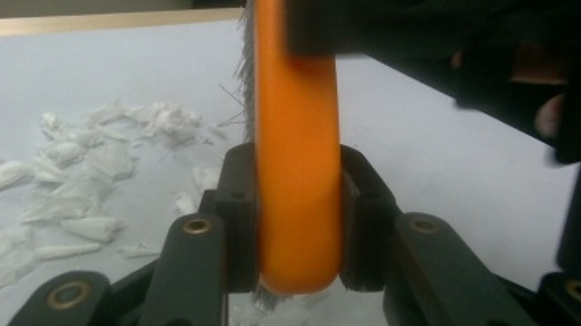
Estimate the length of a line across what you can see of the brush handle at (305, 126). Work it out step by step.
True span ≈ 2.1 cm
Opposite edges: (255, 128), (337, 125)
Apparent span = √((337 − 255)² + (128 − 125)²) = 82 px
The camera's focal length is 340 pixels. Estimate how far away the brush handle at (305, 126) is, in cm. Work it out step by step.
Distance from the camera = focal length × true span / apparent span = 340 × 2.1 / 82 = 8.7 cm
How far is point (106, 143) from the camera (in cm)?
23.8
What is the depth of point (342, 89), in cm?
39.0
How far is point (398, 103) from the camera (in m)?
0.393
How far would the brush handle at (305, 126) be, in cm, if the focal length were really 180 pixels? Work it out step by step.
Distance from the camera = focal length × true span / apparent span = 180 × 2.1 / 82 = 4.6 cm
